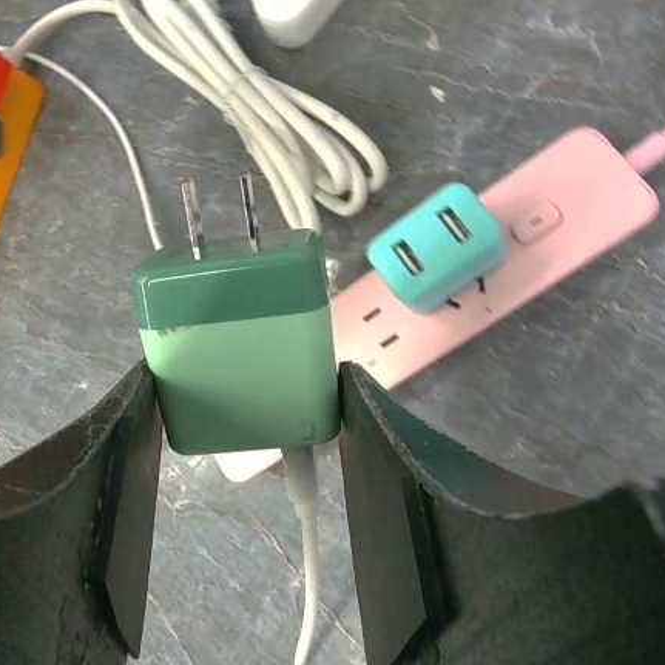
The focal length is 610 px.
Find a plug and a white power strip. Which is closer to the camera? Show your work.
Plug: pixel (235, 317), depth ≈ 12.5 cm
White power strip: pixel (292, 8), depth ≈ 27.5 cm
Comparison: 12.5 < 27.5
Answer: plug
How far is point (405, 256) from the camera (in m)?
0.201
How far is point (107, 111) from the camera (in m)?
0.345
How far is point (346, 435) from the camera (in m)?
0.132
